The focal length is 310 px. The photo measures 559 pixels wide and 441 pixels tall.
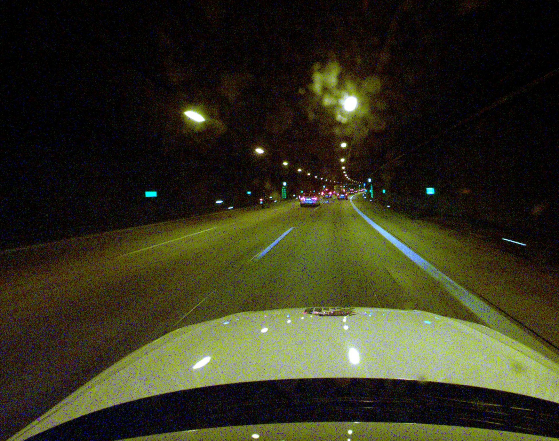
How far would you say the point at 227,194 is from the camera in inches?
1232

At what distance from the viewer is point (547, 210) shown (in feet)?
23.4

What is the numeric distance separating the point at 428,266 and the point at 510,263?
65.7 inches

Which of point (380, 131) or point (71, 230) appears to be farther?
point (380, 131)

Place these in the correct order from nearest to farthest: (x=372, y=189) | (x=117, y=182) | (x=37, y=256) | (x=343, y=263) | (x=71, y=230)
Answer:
(x=343, y=263), (x=37, y=256), (x=71, y=230), (x=117, y=182), (x=372, y=189)

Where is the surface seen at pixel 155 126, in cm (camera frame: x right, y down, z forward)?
(-588, -457, 1583)

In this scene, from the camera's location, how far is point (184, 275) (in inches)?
240

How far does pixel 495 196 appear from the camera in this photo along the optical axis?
377 inches

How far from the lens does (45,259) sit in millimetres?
8265

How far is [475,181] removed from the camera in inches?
428

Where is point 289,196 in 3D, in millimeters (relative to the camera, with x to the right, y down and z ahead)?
(2292, -4899, 62286)

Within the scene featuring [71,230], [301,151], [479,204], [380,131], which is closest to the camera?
[479,204]

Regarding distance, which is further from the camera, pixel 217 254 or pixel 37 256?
pixel 37 256

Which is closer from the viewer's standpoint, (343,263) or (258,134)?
(343,263)

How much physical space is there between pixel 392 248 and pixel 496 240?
10.1 ft

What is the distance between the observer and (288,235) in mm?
10897

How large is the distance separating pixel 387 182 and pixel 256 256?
2775 cm

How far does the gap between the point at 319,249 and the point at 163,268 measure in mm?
3598

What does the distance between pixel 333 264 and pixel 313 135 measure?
14.2 m

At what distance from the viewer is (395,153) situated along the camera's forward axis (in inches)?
917

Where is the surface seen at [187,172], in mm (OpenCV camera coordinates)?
(-6459, -3553, 23626)

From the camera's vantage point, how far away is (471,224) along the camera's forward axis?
436 inches

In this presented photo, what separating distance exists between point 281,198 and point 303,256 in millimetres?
48428
